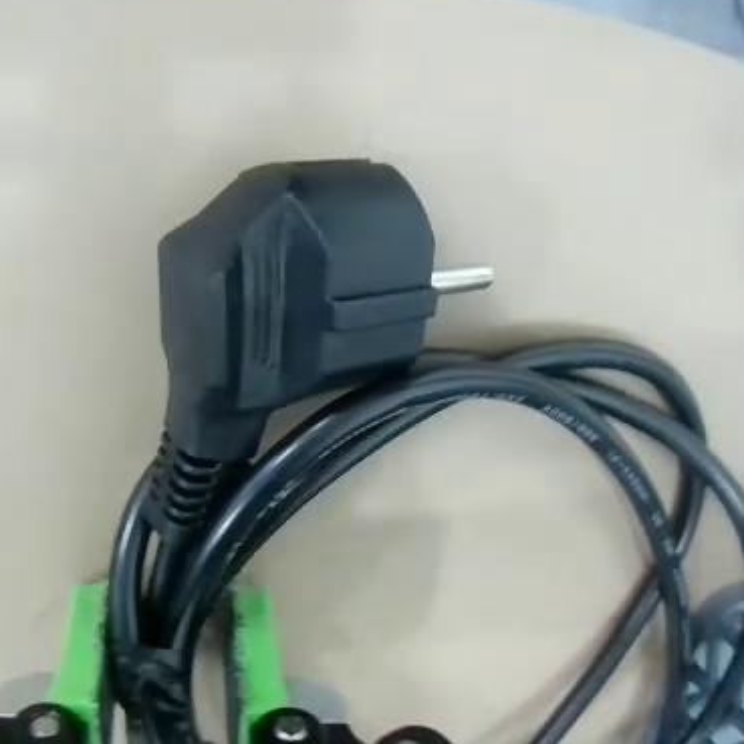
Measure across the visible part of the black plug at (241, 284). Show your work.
Actual size ≈ 3.3 cm
Edges: (192, 218), (319, 390)
Size in pixels = √((319 - 192)² + (390 - 218)²) = 214 px
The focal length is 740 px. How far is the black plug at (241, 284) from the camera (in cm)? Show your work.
Depth = focal length × actual size / size in pixels = 740 × 3.3 / 214 = 11.4 cm
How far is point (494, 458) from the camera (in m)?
0.154
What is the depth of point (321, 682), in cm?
16.6
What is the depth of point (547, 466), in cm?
15.7
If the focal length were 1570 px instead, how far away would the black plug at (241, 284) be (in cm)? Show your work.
Depth = focal length × actual size / size in pixels = 1570 × 3.3 / 214 = 24.2 cm
